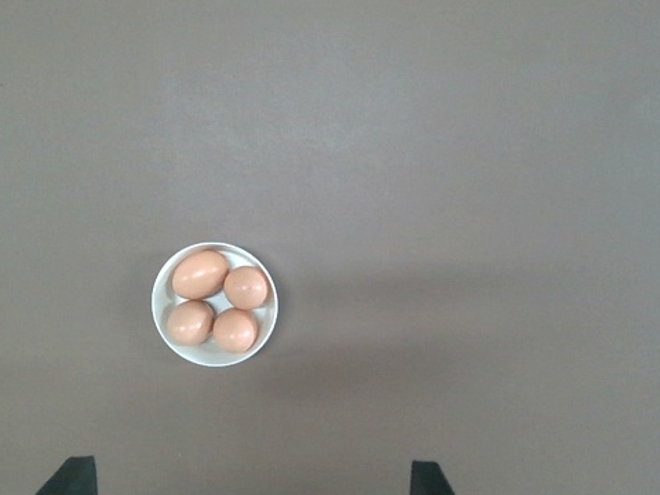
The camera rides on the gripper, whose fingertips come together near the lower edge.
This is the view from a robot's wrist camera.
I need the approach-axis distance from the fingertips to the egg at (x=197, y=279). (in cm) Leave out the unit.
34.7
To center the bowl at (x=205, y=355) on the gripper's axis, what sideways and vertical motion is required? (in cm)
7.1 to the left / 5.5 down
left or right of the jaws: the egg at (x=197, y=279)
left
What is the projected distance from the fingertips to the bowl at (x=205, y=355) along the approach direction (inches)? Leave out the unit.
13.7
